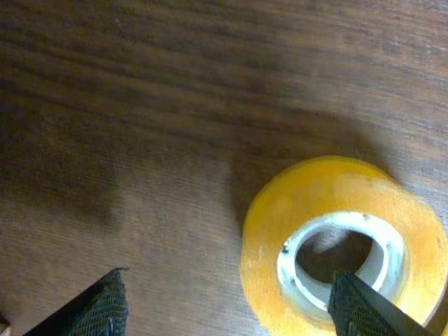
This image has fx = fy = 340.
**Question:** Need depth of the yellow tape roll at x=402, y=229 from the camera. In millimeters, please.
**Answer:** 87 mm

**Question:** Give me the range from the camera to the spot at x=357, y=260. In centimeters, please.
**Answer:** 10.9 cm

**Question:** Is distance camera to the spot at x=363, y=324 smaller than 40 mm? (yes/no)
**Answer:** no

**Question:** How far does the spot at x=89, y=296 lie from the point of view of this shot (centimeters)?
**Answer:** 7.7 cm

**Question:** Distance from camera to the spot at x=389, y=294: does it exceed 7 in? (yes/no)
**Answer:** no

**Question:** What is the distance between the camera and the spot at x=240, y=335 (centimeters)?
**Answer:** 12.1 cm

